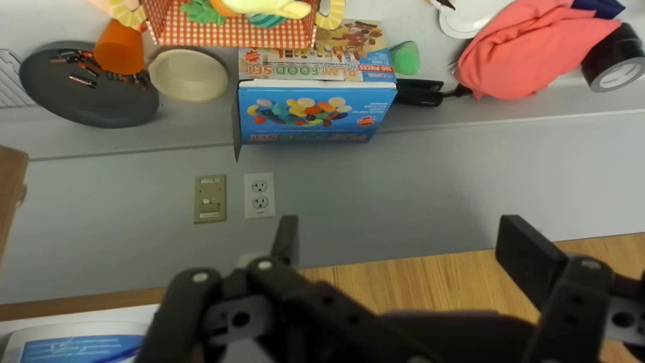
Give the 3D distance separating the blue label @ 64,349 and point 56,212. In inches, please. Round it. ~19 inches
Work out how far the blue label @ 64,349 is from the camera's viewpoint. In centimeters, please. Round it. ~43 centimeters
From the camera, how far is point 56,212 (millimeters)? ~808 millimeters
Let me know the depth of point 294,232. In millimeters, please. ~140 millimeters
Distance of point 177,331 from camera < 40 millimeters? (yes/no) No
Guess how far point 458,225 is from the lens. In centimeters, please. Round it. ~84 centimeters
